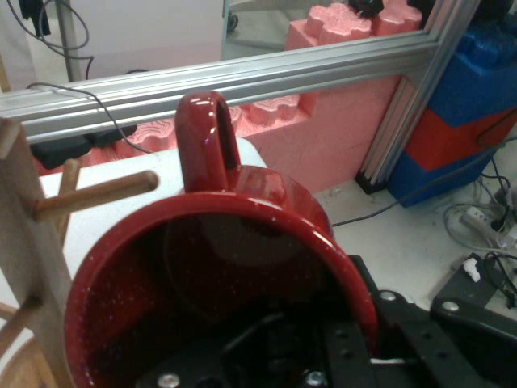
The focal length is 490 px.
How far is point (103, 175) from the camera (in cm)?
60.2
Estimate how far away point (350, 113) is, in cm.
120.8
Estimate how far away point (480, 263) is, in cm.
129.9
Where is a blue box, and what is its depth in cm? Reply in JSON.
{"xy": [477, 89], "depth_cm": 111.0}
